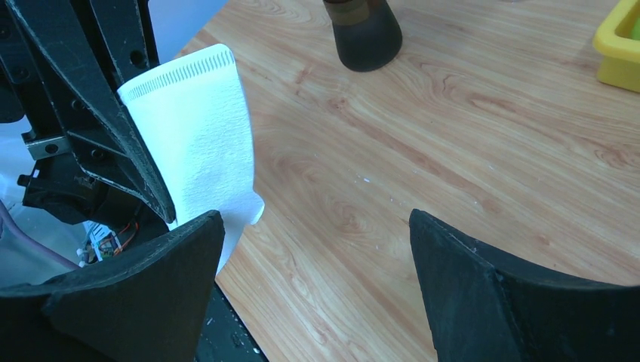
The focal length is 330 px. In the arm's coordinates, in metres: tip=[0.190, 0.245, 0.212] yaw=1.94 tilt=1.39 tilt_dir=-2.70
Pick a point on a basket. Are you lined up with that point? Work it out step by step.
Basket: at (623, 46)
Spot straight below the gripper: (389, 289)
Offset right in the image ≈ 0.223 m
Offset up in the image ≈ 0.167 m
Image right, in the arm's axes = (cos(yaw), sin(yaw)) = (cos(1.94), sin(1.94)) = (-0.361, 0.933)
Image up, in the arm's axes = (-sin(yaw), cos(yaw)) = (-0.933, -0.361)
Move = offset right * image right + offset up * image up = 0.223 * (-0.361, 0.933) + 0.167 * (-0.933, -0.361) = (-0.236, 0.148) m
Goal = tip + move = (0.190, 0.245) + (-0.236, 0.148) = (-0.046, 0.393) m
Distance to move = sqrt((-0.236)^2 + 0.148^2) = 0.279 m
Lined up (within 0.02 m)? 0.279 >= 0.02, so no
